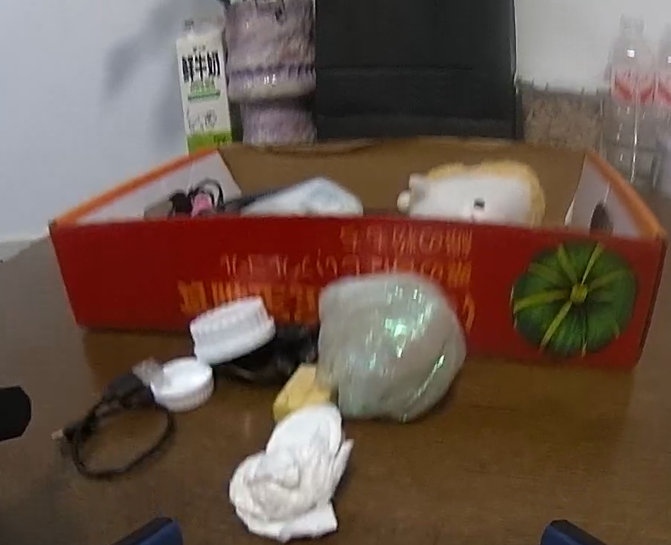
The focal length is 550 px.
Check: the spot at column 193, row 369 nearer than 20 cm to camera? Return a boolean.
false

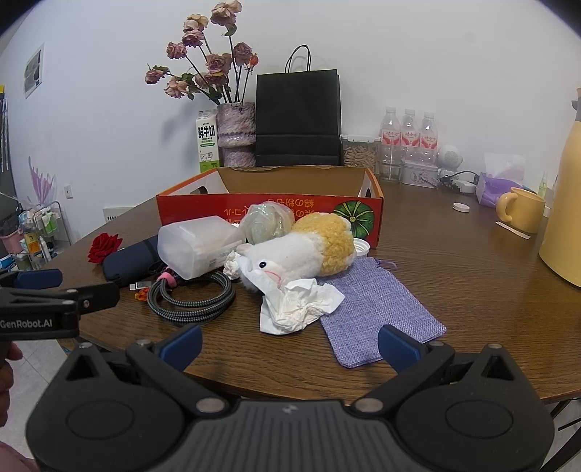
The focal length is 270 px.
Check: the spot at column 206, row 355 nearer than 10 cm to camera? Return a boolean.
false

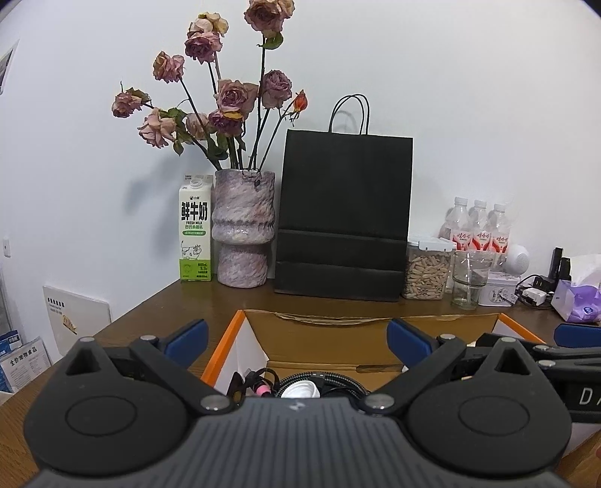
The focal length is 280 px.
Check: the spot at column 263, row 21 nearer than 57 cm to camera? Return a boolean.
true

